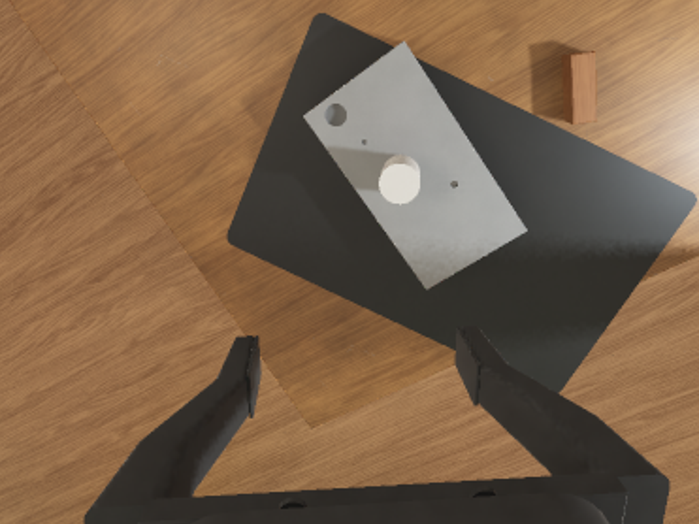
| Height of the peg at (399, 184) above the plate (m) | 0.043 m |
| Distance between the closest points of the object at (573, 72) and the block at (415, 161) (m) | 0.081 m |
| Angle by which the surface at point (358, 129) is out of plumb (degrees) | 89° |
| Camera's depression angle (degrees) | 68° |
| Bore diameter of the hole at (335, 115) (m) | 0.020 m |
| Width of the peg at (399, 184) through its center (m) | 0.034 m |
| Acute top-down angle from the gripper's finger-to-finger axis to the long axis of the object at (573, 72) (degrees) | 82° |
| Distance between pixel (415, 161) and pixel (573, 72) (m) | 0.153 m |
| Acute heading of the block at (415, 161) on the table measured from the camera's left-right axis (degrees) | 54° |
